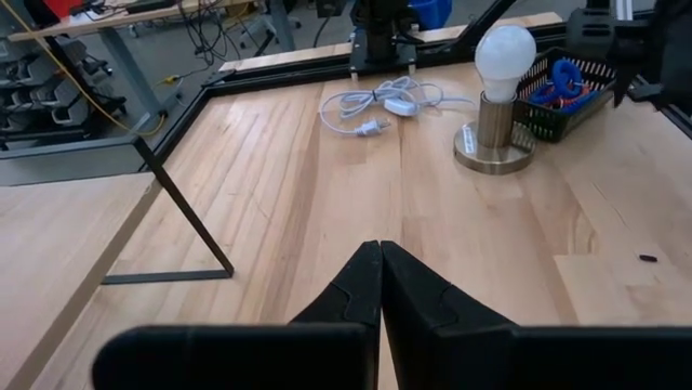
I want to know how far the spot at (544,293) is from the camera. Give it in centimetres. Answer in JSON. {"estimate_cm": 30.4}
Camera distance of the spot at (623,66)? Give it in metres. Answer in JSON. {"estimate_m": 0.336}
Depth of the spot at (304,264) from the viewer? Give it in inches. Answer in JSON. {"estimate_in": 14.8}
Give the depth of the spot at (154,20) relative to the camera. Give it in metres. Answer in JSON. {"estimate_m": 1.860}
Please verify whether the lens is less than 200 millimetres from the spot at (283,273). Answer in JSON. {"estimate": false}
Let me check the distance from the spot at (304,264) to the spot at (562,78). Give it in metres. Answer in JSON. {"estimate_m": 0.398}
